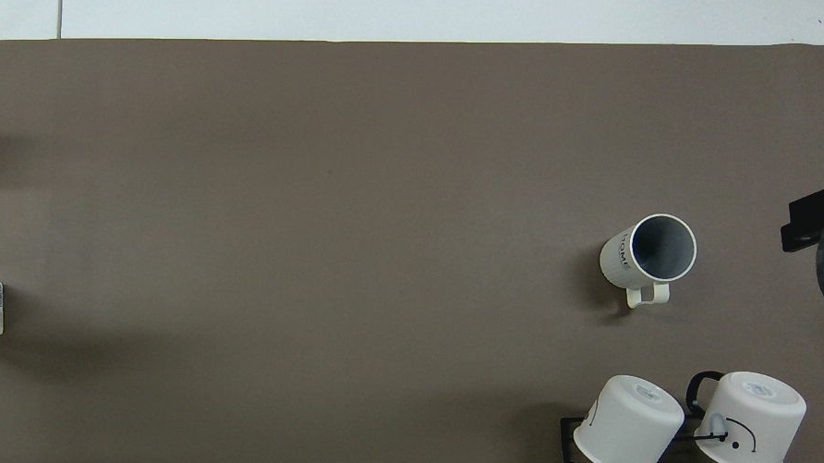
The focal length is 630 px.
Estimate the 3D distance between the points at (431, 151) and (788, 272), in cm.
50.7
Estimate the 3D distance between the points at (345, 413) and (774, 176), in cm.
67.6
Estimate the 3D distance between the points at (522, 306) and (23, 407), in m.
0.678
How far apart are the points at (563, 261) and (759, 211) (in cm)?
28.2
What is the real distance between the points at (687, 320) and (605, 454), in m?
0.268
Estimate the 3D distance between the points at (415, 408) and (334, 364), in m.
0.122
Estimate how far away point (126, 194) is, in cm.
87.7
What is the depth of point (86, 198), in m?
0.875
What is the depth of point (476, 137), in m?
0.883
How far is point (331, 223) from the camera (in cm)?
87.2
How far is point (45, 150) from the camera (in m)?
0.881
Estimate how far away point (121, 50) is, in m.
0.893
